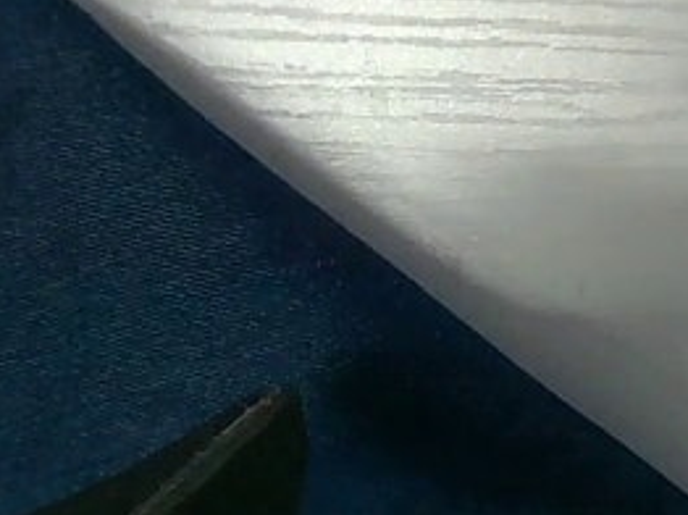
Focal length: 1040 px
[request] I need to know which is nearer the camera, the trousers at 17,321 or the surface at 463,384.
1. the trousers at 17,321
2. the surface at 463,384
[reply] 2.
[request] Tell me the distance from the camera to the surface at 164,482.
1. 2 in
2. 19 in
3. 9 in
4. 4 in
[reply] 4.
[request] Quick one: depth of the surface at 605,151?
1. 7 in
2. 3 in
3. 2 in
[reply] 1.
